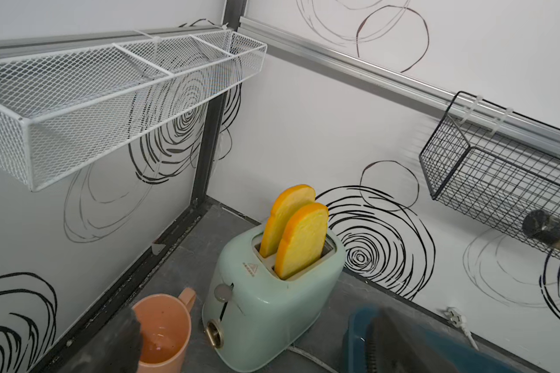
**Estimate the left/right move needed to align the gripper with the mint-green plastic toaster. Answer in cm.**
0.6 centimeters to the right

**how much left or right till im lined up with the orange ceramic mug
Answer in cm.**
13.7 centimeters to the left

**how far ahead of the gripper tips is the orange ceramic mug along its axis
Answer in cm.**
roughly 21.7 centimeters

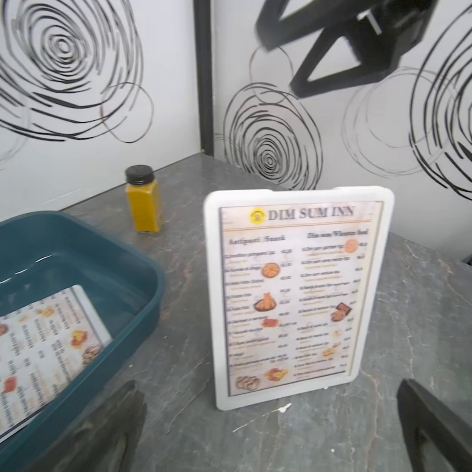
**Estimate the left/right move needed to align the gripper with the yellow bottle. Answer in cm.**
20.6 centimeters to the left

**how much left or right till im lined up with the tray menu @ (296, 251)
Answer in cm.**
2.4 centimeters to the right

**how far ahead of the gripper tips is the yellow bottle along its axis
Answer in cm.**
roughly 35.3 centimeters

